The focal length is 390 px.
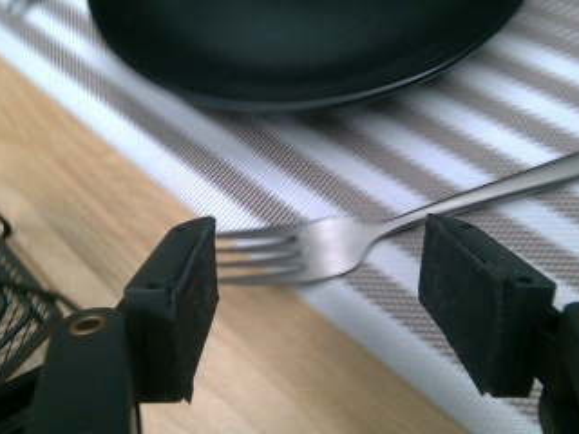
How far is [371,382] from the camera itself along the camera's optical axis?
13.2 centimetres

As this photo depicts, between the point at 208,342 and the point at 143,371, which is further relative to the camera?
the point at 208,342

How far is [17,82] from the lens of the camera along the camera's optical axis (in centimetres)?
21.1

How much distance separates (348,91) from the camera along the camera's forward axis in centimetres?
14.7

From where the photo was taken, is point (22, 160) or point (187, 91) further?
point (22, 160)

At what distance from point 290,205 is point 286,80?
0.175 feet

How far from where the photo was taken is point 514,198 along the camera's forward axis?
0.486 feet

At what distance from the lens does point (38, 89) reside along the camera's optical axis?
0.21 m

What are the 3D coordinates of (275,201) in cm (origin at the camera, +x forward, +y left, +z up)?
(16.2, 0.6, 0.6)

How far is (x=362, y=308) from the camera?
14.1 centimetres

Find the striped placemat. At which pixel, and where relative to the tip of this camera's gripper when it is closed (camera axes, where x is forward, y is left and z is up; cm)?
(540, 109), offset (4.8, -9.4, 5.1)

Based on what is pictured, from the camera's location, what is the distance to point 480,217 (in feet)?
0.48

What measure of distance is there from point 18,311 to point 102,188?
0.197 feet

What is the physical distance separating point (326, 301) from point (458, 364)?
48 millimetres

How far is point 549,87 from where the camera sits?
164 mm

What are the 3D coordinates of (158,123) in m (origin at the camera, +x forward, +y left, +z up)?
(0.186, 0.062, 0.044)

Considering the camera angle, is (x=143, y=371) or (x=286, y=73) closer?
(x=143, y=371)

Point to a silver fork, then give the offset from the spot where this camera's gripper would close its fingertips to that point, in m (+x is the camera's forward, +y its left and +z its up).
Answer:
(339, 246), offset (0.039, -0.011, -0.005)

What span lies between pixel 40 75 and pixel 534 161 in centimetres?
24.3
